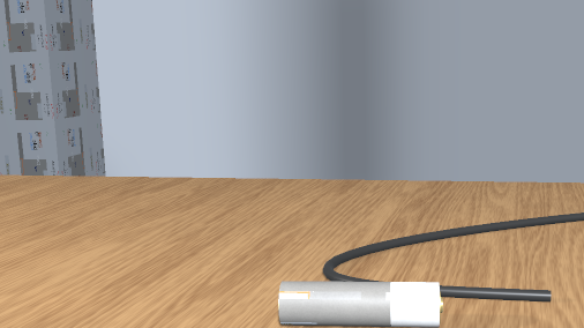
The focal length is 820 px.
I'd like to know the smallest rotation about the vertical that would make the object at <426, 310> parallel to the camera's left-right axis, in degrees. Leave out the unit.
8

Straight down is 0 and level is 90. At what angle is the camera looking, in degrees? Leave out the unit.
82

